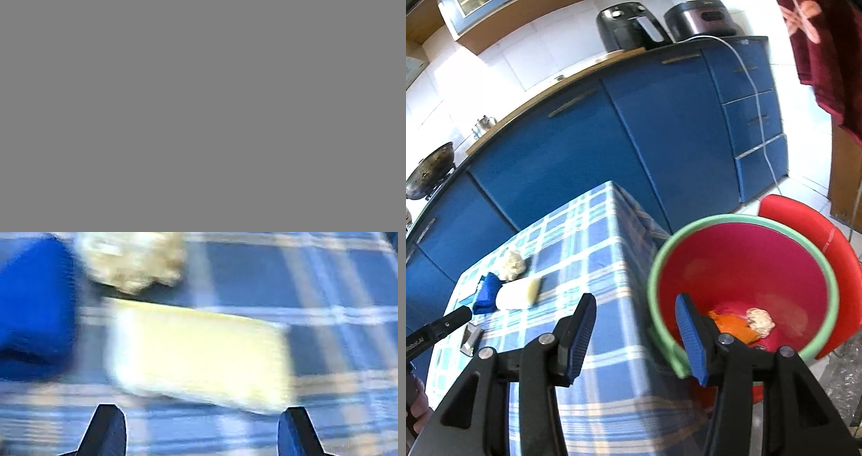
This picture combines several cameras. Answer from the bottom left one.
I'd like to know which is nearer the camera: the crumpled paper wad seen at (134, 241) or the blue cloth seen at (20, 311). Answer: the blue cloth
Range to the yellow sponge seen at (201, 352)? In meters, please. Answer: approximately 0.211 meters
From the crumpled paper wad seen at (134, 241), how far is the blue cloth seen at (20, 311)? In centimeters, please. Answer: approximately 6.8 centimeters
